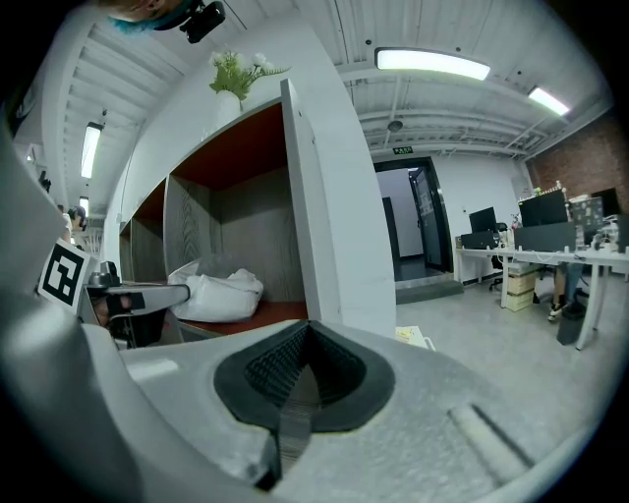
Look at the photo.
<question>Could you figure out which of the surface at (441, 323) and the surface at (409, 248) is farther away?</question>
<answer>The surface at (409, 248)</answer>
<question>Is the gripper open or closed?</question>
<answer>The gripper appears to be closed.</answer>
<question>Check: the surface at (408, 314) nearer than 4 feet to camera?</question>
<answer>No</answer>
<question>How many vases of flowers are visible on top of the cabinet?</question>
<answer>One vase</answer>
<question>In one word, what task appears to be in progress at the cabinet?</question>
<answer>Storing</answer>
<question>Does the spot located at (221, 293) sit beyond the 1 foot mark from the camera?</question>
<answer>No</answer>
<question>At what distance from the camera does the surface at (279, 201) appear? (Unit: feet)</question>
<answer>Roughly 0.9 feet</answer>
